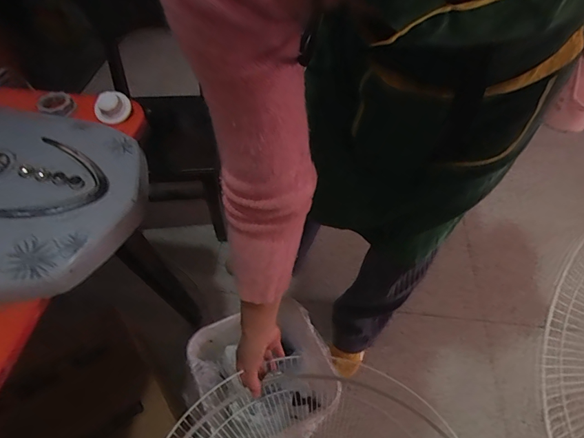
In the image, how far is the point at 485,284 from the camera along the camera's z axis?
1116 millimetres

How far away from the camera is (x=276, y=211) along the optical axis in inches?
15.37

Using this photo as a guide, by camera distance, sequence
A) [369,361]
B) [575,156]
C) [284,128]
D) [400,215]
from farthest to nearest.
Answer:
[575,156] → [369,361] → [400,215] → [284,128]

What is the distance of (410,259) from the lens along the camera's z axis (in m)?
0.69

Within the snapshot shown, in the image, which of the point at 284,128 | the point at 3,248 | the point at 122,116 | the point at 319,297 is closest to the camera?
the point at 284,128

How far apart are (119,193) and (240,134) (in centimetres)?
18.9

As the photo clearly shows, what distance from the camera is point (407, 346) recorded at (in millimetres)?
1010

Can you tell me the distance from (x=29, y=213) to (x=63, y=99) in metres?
0.23

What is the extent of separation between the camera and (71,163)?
16.88 inches

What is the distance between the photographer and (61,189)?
1.356 feet

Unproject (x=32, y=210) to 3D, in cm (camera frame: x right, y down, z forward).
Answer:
(-26.7, -0.9, 39.9)

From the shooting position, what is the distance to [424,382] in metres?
0.97

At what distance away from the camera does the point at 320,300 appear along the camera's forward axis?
3.661ft

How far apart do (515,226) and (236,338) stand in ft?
3.13

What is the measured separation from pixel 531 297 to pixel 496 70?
0.85 m

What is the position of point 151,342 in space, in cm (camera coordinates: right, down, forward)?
(-31.7, 28.0, 88.1)

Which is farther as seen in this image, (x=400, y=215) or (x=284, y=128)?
(x=400, y=215)

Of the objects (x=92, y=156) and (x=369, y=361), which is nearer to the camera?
(x=92, y=156)

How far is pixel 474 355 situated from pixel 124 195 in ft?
3.12

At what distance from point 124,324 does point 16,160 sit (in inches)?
19.91

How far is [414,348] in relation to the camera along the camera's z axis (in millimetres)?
1009

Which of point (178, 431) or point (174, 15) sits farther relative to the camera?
point (178, 431)

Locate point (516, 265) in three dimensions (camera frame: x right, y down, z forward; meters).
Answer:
(0.660, 0.136, 1.142)
